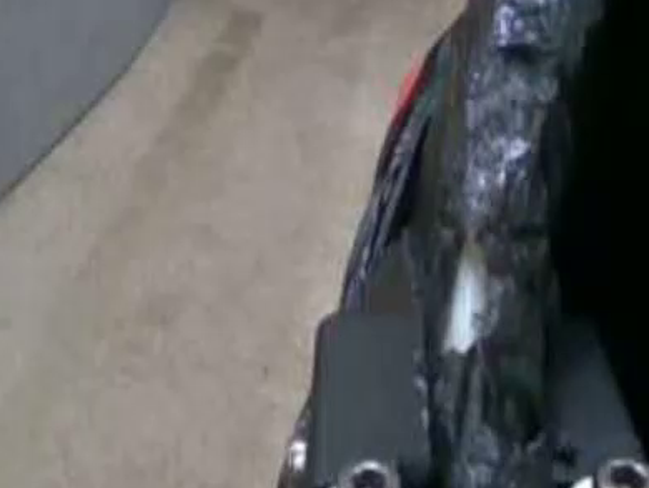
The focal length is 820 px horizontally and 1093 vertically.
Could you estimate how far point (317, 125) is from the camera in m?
0.873

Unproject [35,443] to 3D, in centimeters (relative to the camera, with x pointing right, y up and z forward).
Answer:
(-20.0, -10.4, 57.1)

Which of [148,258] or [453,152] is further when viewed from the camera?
[148,258]

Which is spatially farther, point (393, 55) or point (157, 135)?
point (393, 55)

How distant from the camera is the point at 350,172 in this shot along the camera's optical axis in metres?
0.817

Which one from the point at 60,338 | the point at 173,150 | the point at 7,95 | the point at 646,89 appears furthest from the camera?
the point at 173,150

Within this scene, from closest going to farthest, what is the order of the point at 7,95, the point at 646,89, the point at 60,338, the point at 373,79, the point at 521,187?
the point at 521,187
the point at 646,89
the point at 60,338
the point at 7,95
the point at 373,79

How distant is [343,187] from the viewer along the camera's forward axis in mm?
799

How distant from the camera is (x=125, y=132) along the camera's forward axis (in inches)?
33.18

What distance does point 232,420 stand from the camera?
0.591m

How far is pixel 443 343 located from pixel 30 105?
0.736 m

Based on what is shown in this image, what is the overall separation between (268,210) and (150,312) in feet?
0.488

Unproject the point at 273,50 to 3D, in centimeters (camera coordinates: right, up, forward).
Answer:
(-5.8, 17.2, 98.4)

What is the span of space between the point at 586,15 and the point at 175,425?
0.506 meters

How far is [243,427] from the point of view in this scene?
23.19 inches

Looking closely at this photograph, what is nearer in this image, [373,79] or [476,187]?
[476,187]

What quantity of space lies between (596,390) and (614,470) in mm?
19

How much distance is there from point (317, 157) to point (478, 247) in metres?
0.732

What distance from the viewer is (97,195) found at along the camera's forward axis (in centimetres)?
77.0

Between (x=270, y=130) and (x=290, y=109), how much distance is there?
40 millimetres

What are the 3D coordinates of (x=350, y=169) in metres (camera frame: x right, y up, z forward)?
(0.028, 0.056, 0.822)

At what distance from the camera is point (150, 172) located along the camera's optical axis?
800 mm

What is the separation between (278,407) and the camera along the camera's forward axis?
1.979 ft
